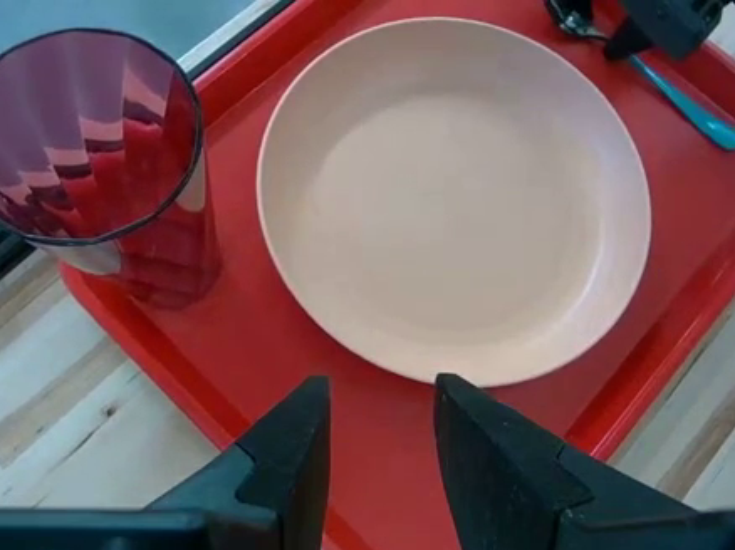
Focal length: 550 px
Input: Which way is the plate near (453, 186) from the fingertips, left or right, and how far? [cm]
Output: 6.8 cm right
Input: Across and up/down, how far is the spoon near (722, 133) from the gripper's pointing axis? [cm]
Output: 27.5 cm right, then 4.0 cm up
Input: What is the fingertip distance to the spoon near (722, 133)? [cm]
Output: 42.9 cm
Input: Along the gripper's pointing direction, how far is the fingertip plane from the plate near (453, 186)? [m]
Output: 0.283 m
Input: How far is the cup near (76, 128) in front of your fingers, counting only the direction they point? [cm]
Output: 15.9 cm
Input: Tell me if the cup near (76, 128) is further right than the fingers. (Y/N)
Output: N
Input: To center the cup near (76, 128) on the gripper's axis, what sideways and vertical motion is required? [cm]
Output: 12.9 cm left, then 4.8 cm up
